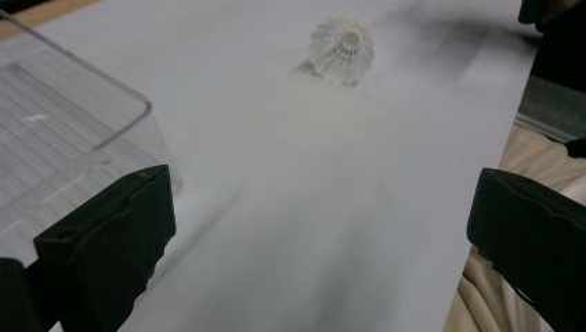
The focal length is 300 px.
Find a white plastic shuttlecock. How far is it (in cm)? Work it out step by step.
Location: (340, 46)
Edges: (310, 51), (372, 51)
Size in pixels = 372 - 310 = 62 px
Physical size ≈ 6.0 cm
Distance from the camera = focal length × physical size / size in pixels = 300 × 6.0 / 62 = 29.0 cm
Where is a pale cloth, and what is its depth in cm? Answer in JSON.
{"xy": [489, 309], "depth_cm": 22.0}
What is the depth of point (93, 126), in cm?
25.7
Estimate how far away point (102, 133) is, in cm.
25.3
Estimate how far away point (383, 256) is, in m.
0.201
